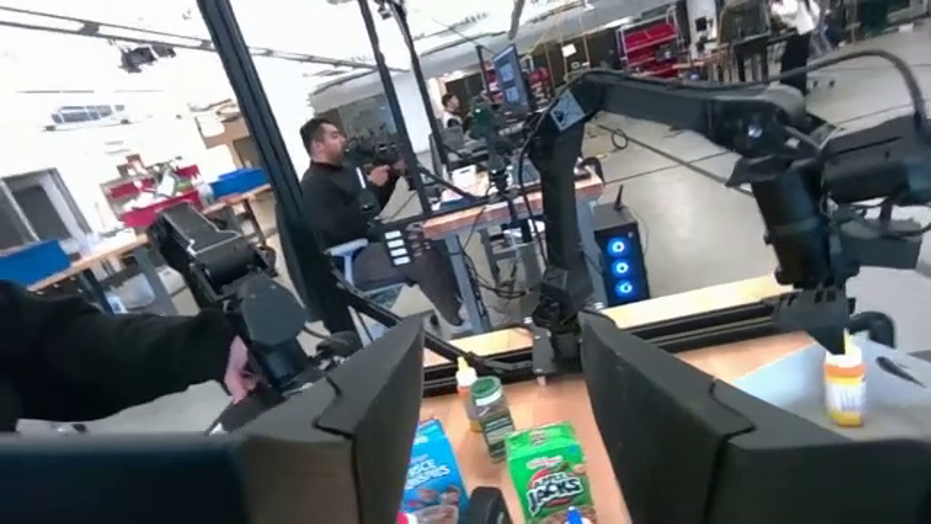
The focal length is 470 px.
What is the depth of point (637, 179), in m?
4.87
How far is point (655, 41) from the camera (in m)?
4.96
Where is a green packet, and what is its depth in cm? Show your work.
Pixel: (544, 450)
Edge pixels: (514, 484), (586, 470)
Apparent span = √((586 − 514)² + (484 − 470)²) = 73 px
Actual span ≈ 7.3 cm
Depth = focal length × actual span ÷ apparent span = 470 × 7.3 ÷ 73 = 47.0 cm
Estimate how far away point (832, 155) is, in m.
0.42
